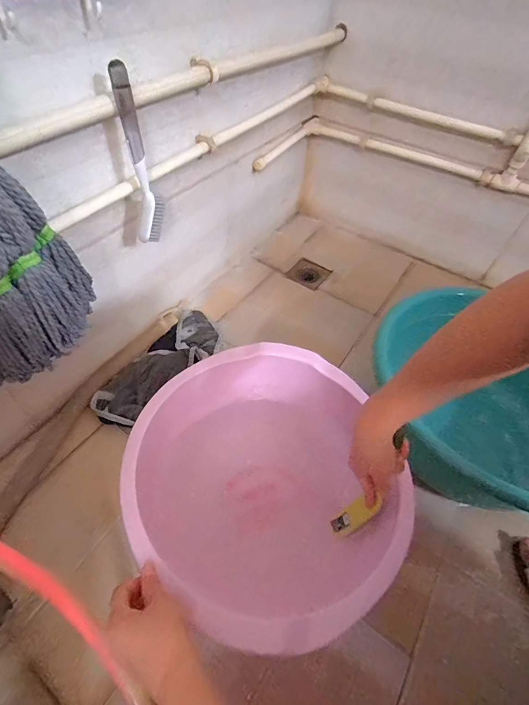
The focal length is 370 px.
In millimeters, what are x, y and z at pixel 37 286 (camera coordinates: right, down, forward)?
(-250, -72, 383)

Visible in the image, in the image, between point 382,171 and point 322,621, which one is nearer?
point 322,621

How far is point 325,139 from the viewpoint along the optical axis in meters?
1.03

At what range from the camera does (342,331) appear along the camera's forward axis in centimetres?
95.6

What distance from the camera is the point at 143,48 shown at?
0.48 metres

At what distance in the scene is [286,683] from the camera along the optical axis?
0.51 meters

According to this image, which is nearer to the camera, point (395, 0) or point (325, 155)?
point (395, 0)

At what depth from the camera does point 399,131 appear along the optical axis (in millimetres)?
935

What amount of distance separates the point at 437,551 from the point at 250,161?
927mm

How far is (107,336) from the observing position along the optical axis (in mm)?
719

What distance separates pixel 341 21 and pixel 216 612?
1.17m

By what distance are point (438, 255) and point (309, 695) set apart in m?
1.06

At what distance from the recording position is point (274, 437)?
64.7 centimetres

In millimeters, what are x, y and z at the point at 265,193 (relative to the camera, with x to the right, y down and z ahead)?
(-1, -489, 1112)

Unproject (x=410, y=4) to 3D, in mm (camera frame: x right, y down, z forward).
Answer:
(309, -744, 783)

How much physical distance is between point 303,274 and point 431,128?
1.489ft

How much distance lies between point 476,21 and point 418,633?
3.666 feet

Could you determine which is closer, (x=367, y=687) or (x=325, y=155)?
(x=367, y=687)

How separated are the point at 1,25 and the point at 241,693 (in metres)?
0.81

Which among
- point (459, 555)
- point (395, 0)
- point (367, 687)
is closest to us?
point (367, 687)

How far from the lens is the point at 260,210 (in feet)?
3.68

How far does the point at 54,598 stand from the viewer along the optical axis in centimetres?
40.0

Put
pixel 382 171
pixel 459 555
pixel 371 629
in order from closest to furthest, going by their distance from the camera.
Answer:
1. pixel 371 629
2. pixel 459 555
3. pixel 382 171
